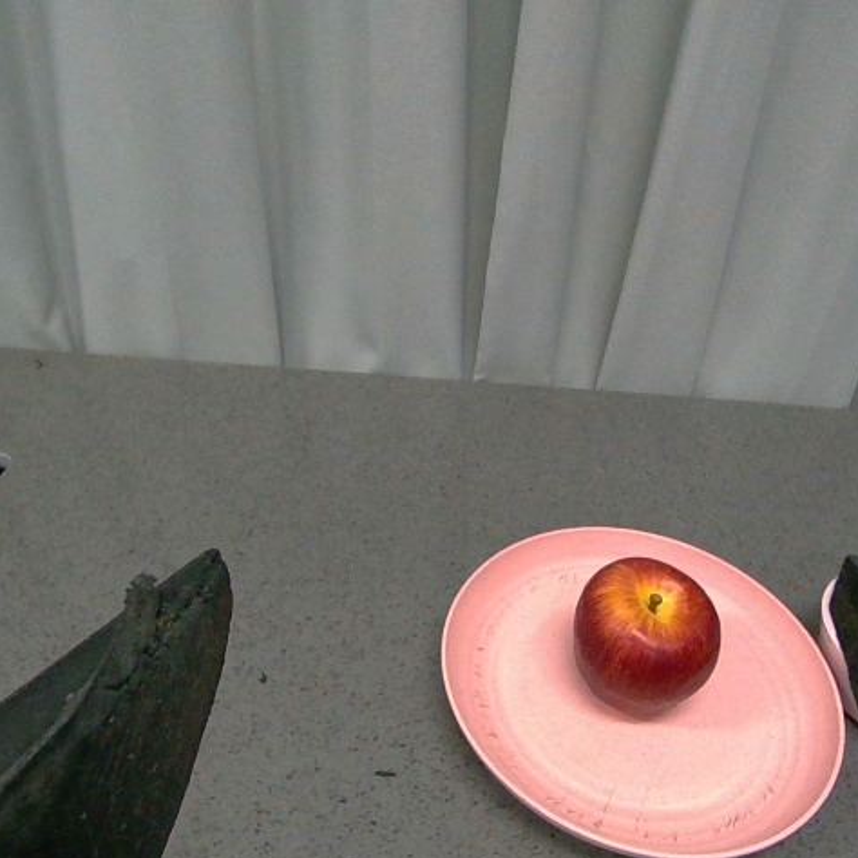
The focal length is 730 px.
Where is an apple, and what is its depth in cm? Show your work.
Position in the image: (647, 625)
Edge pixels: (647, 558), (647, 717)
Span in the image = 717 - 558 = 159 px
Actual span ≈ 8.6 cm
Distance from the camera = focal length × actual span / span in the image = 730 × 8.6 / 159 = 39.5 cm
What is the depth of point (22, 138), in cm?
65.3
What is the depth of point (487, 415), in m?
0.691
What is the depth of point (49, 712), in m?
0.068
